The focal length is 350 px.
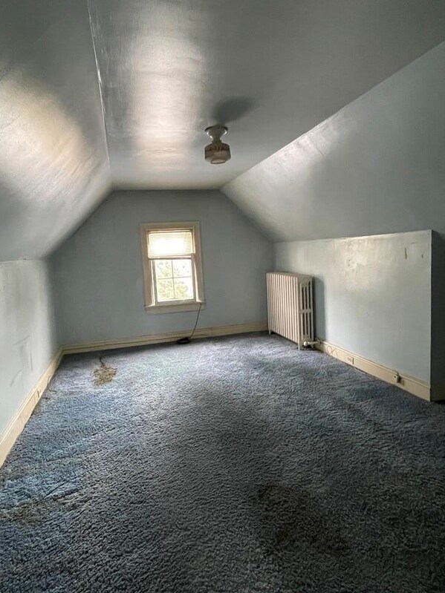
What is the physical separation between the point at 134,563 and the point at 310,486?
3.21ft

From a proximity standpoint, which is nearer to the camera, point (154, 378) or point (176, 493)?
point (176, 493)

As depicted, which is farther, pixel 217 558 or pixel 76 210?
pixel 76 210

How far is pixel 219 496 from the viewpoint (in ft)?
6.37

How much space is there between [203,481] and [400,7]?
8.01ft

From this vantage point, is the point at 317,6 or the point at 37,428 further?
the point at 37,428

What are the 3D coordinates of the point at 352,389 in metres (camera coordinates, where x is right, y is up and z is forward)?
(1.20, -0.85, 3.25)

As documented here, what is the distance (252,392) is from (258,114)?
7.62 ft

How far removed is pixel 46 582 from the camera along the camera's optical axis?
1.49 metres

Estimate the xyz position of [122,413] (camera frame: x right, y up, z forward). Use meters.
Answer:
(-0.85, -0.99, 3.03)

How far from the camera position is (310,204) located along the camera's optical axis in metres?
3.71

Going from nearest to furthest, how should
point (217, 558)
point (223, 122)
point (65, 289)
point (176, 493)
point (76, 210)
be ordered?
point (217, 558), point (176, 493), point (223, 122), point (76, 210), point (65, 289)

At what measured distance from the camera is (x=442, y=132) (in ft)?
6.37

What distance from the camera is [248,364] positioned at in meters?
4.13

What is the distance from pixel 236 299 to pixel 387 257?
8.76 feet

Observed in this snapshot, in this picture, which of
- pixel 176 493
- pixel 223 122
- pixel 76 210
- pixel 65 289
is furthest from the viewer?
pixel 65 289

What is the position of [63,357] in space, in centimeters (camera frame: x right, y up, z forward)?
(-214, -82, 479)

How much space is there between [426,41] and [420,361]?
7.68ft

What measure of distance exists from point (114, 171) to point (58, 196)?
1215mm

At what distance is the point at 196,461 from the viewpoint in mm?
2280

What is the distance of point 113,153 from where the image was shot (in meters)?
3.13

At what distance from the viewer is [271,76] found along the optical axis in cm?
186

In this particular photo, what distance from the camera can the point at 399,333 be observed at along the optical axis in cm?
320
